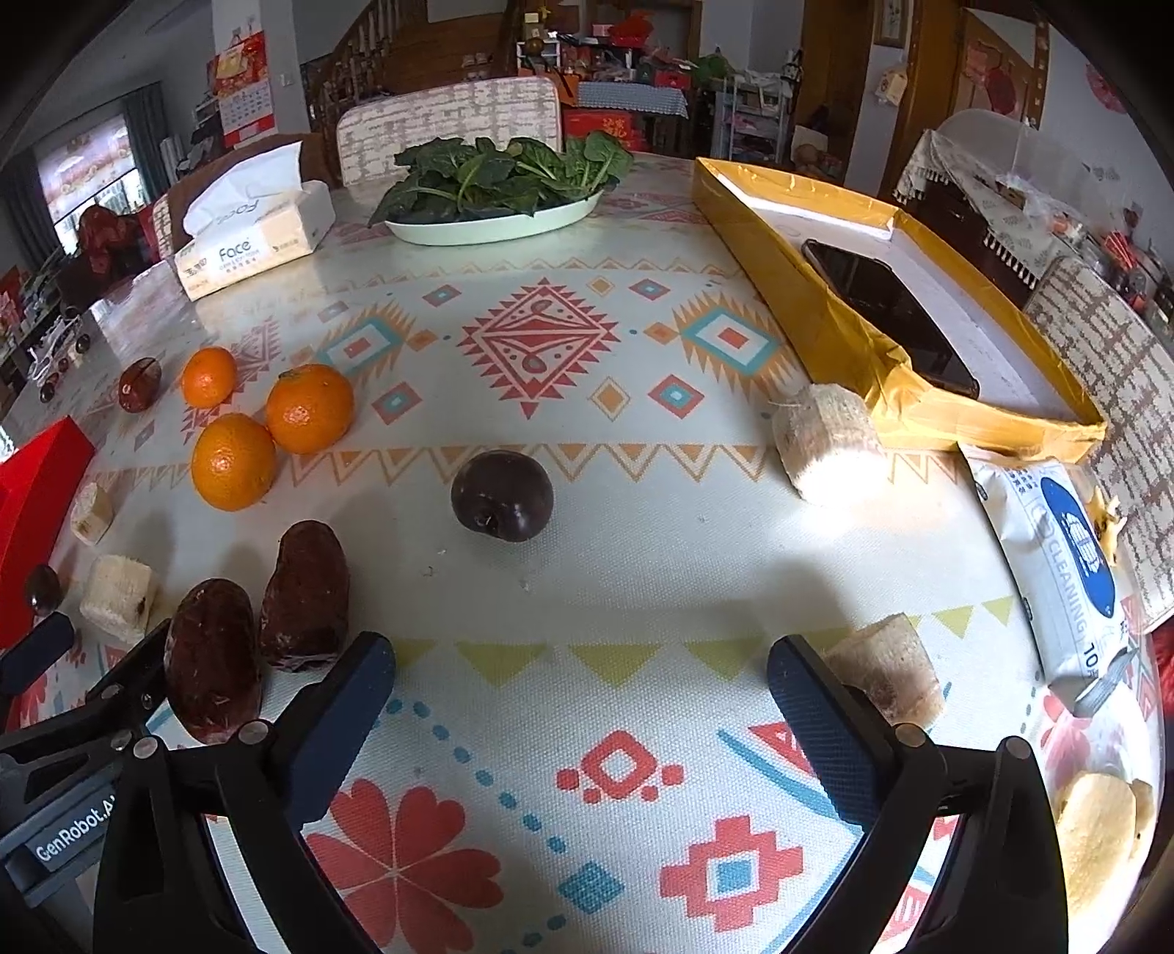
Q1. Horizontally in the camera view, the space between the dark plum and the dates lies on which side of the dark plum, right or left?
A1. Left

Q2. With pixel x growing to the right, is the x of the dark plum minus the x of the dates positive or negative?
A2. Positive

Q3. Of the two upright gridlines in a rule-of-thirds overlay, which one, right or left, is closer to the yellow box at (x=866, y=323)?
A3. Right

